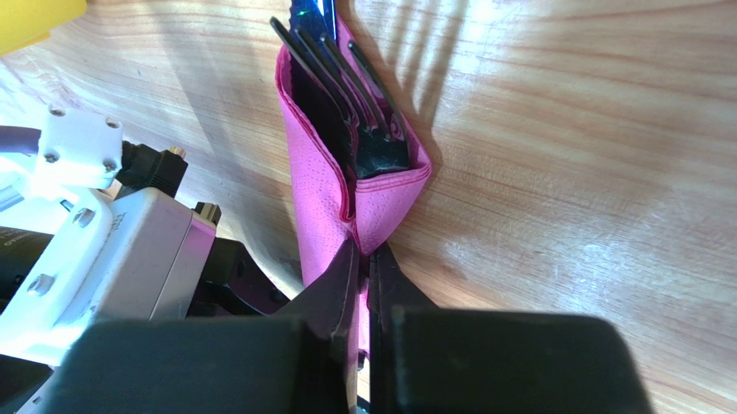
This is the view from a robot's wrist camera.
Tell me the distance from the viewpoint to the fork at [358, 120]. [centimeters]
10

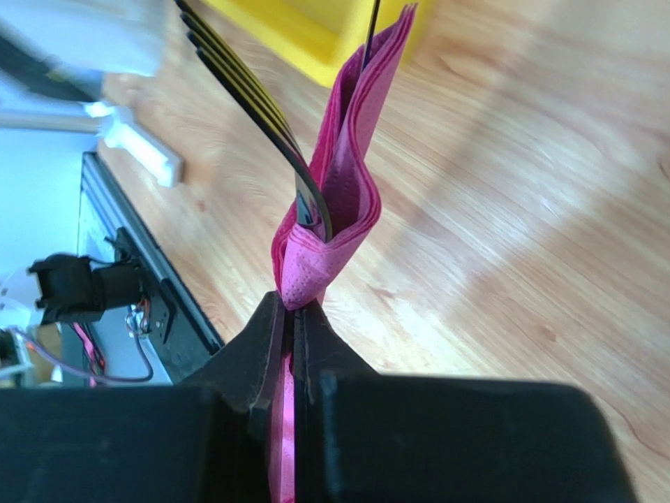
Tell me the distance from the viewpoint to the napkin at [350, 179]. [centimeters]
12

